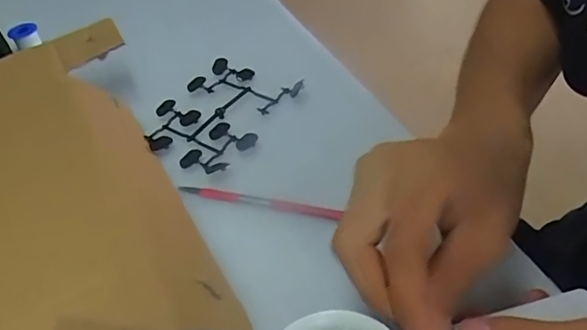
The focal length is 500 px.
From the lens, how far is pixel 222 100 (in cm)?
42.6

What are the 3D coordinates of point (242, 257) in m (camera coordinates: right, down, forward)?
(-0.032, 0.059, 0.314)

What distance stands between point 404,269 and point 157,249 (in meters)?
0.31

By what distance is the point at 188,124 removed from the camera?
1.333 ft

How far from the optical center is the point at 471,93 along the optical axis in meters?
0.33

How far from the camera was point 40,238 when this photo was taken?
391 mm

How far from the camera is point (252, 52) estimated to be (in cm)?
117.0

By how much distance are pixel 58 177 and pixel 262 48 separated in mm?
803

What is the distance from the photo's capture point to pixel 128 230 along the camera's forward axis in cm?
43.5

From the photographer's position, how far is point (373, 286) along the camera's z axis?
216 mm

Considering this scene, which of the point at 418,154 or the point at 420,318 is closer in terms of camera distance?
the point at 420,318

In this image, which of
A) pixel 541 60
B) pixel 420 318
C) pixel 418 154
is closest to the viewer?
pixel 420 318

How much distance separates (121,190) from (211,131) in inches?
3.69

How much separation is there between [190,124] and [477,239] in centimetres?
25.8

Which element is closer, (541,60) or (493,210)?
(493,210)

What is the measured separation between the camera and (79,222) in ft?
1.35

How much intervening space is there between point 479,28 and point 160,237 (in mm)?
325

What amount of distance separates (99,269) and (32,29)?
0.845ft

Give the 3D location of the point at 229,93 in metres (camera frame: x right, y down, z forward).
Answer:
(-0.056, -0.063, 0.437)

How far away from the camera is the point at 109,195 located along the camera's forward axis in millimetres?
413

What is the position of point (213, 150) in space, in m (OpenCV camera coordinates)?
(-0.062, -0.011, 0.385)

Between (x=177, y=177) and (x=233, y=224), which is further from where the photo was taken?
(x=177, y=177)

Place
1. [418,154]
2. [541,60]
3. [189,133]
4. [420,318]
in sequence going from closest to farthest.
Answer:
[420,318] < [418,154] < [541,60] < [189,133]
